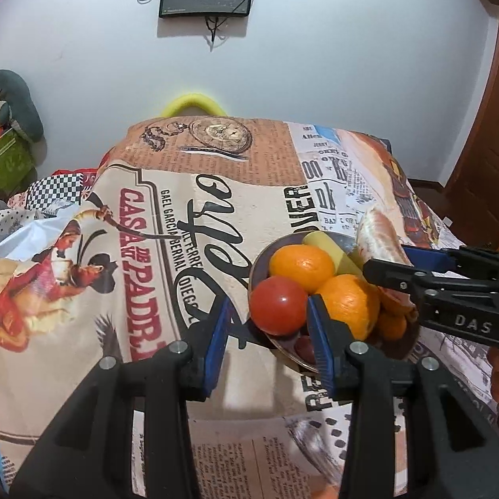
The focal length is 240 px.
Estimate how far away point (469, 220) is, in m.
1.534
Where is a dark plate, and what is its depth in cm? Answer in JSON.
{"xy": [408, 342], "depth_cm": 20.0}
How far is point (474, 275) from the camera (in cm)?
14.0
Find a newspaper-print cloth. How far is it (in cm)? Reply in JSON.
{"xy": [173, 230], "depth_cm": 29.1}
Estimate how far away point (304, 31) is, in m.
0.858
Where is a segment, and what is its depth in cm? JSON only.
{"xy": [379, 233], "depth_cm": 18.4}
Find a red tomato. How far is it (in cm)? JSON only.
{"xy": [278, 305], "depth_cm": 17.4}
